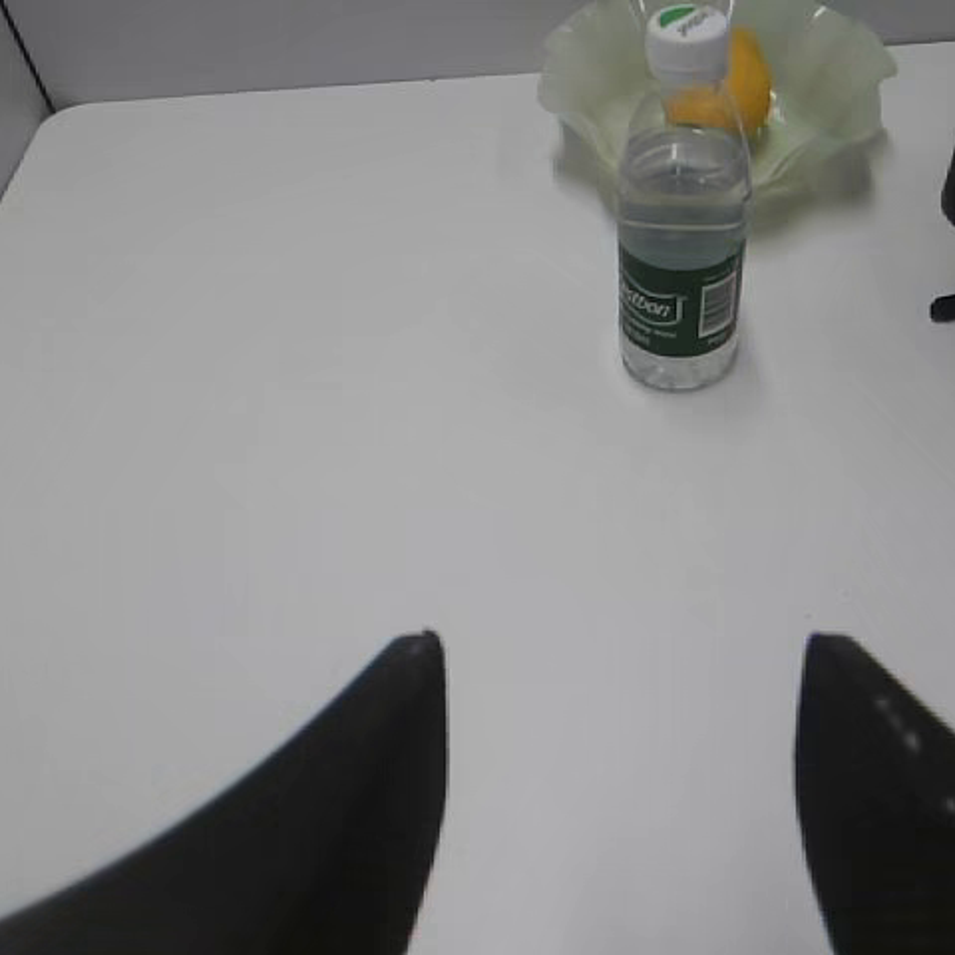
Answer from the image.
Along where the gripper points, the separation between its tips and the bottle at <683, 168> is 12.3 inches.
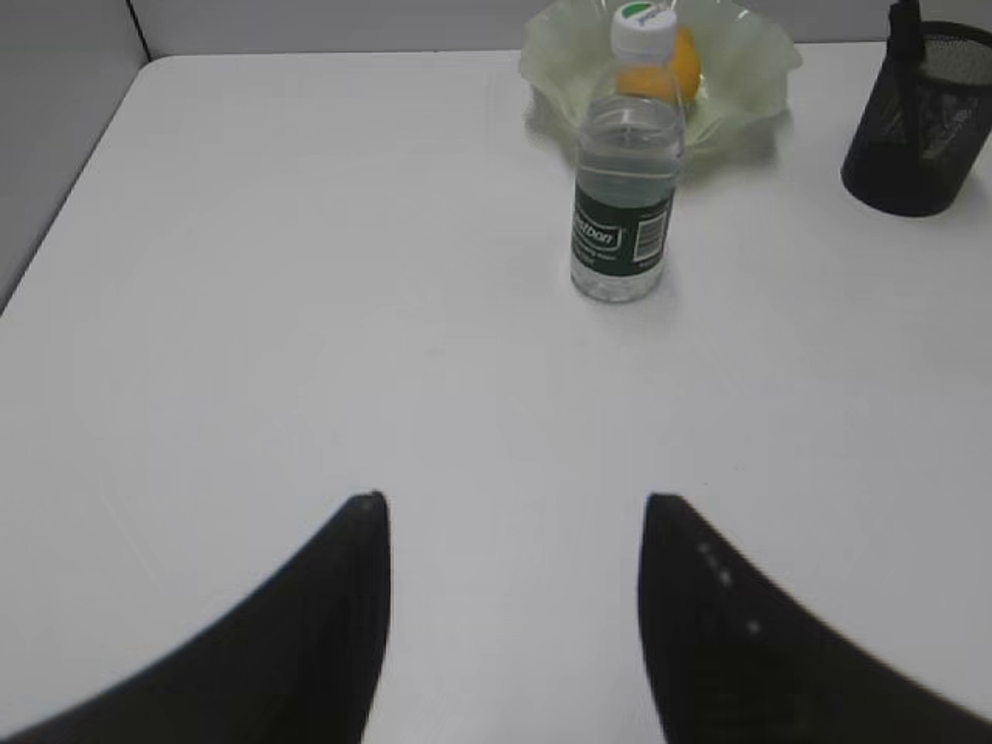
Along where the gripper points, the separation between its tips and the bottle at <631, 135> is 12.4 inches.
